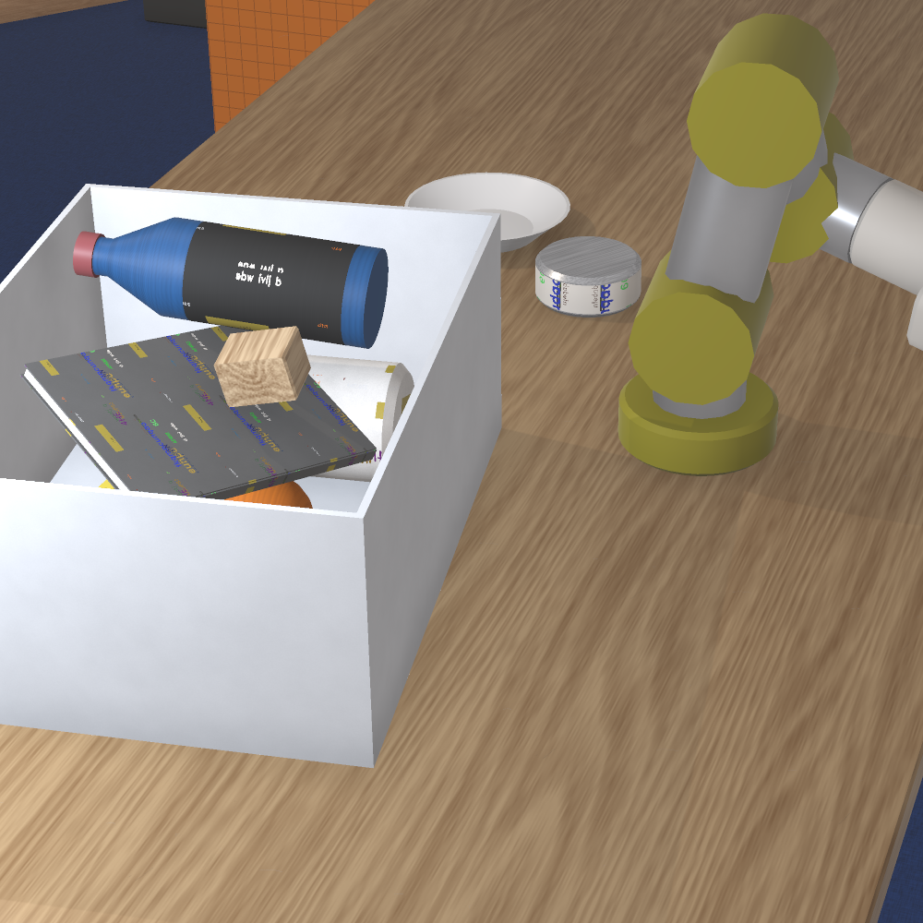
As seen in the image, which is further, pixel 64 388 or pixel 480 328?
pixel 480 328

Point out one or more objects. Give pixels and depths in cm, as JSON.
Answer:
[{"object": "plate", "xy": [502, 195], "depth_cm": 195.2}, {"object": "block", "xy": [262, 366], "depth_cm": 140.8}]

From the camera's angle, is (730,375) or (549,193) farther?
(549,193)

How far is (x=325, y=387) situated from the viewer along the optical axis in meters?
1.514

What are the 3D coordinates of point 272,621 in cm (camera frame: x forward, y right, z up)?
(125.0, -10.5, -8.9)

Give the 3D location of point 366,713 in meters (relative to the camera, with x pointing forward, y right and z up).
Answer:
(1.270, -0.054, -0.143)

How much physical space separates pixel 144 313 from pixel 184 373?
207mm

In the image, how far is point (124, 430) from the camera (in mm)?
1370

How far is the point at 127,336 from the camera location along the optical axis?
1645mm

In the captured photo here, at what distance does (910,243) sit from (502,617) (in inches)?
15.27

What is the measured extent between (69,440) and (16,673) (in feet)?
1.044

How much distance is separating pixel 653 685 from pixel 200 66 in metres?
2.786

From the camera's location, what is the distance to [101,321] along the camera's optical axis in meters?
1.635

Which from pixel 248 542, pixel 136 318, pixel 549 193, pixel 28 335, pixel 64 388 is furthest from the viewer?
pixel 549 193

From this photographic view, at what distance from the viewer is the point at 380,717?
1296mm

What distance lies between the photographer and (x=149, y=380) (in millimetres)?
1417

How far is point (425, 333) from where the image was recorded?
5.228 feet

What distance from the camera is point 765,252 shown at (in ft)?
4.943
